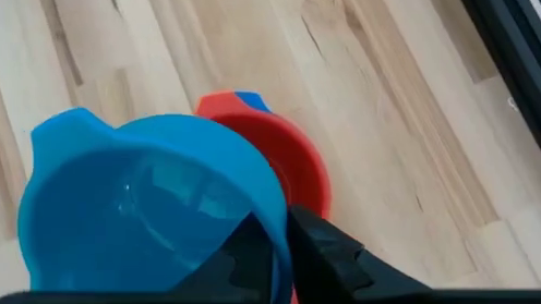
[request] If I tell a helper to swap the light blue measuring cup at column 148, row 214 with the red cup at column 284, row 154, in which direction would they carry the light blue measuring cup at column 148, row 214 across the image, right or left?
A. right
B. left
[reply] A
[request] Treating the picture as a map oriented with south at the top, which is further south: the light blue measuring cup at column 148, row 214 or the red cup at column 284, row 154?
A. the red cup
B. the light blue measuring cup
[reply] A
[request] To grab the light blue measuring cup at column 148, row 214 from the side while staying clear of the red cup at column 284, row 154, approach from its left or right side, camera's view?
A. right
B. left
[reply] B
